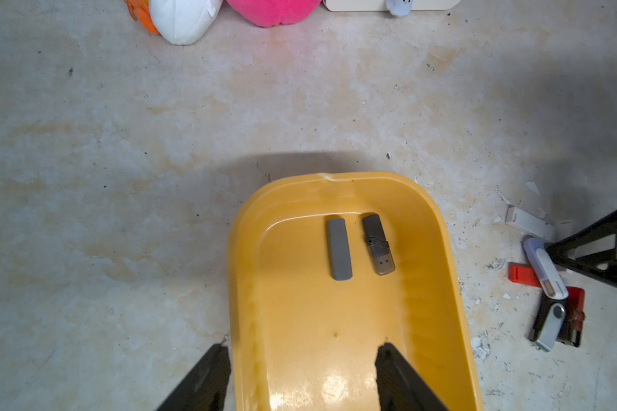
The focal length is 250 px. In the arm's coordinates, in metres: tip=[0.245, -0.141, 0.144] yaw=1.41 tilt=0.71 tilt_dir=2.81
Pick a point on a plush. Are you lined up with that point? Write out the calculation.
Plush: pixel (267, 10)
Spot straight below the gripper: (287, 310)
Error right in the picture ≈ -0.027 m
Error up in the picture ≈ 0.265 m
Picture right, in the arm's axes = (cos(yaw), sin(yaw)) = (cos(1.41), sin(1.41)) = (0.160, 0.987)
Picture up, in the arm's axes = (-sin(yaw), cos(yaw)) = (-0.987, 0.160)
Move = error right · picture right + error up · picture up = -0.027 · (0.160, 0.987) + 0.265 · (-0.987, 0.160) = (-0.266, 0.016) m
Goal = tip + move = (0.245, -0.141) + (-0.266, 0.016) = (-0.021, -0.125) m
Distance to move = √((-0.266)² + 0.016²) = 0.266 m
Lined up (within 0.02 m)? 0.266 ≥ 0.02, so no
